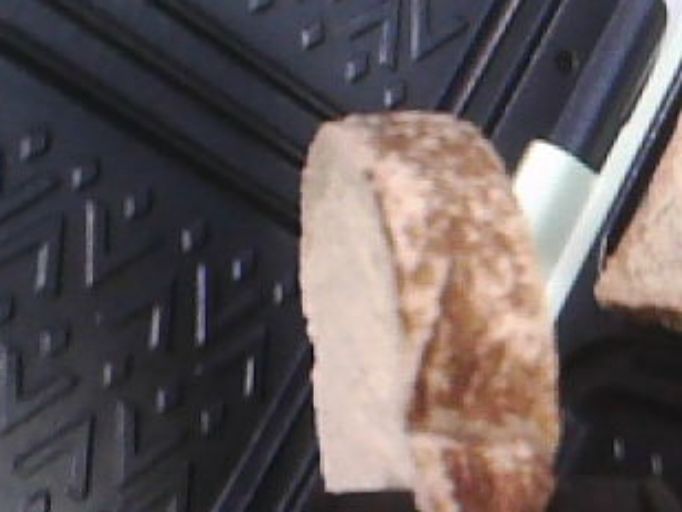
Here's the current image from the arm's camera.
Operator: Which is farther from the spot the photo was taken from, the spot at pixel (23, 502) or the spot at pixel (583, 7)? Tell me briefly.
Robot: It's the spot at pixel (583, 7).
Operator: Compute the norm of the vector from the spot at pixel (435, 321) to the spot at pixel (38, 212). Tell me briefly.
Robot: 0.152 m
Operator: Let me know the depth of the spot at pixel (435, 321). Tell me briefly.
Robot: 0.105 m or so.
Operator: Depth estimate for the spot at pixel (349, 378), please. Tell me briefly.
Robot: Estimated at 0.128 m.
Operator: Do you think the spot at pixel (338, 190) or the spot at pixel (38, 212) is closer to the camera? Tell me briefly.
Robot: The closer one is the spot at pixel (338, 190).
